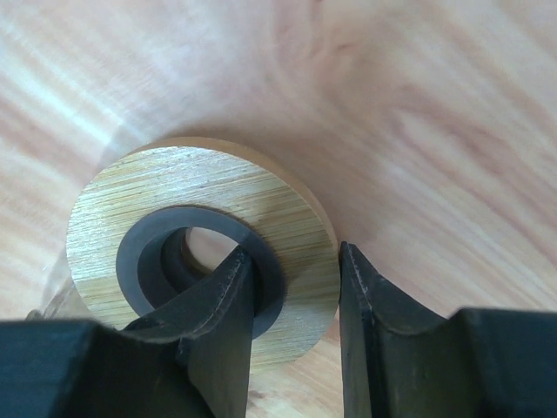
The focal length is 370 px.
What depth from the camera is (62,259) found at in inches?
6.70

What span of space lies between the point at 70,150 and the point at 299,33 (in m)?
0.098

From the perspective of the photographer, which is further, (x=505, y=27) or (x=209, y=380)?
(x=505, y=27)

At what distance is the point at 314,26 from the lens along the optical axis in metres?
0.120

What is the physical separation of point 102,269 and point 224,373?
76 millimetres

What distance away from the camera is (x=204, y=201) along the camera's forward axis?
12.3 cm

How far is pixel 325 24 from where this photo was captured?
4.70 inches

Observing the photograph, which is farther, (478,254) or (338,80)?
(478,254)

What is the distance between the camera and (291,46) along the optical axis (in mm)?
123

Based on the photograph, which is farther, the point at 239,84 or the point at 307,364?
the point at 307,364

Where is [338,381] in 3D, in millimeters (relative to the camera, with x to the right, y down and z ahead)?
(31, 87, 187)

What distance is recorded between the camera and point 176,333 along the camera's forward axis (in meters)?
0.066

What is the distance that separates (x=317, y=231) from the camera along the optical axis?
124mm

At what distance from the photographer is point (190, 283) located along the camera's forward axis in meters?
0.160

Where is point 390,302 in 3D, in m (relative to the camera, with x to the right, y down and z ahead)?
(0.026, 0.022, 0.085)

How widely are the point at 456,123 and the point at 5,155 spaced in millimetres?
172

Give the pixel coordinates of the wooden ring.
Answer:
(192, 187)

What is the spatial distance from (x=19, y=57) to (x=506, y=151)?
0.578 feet
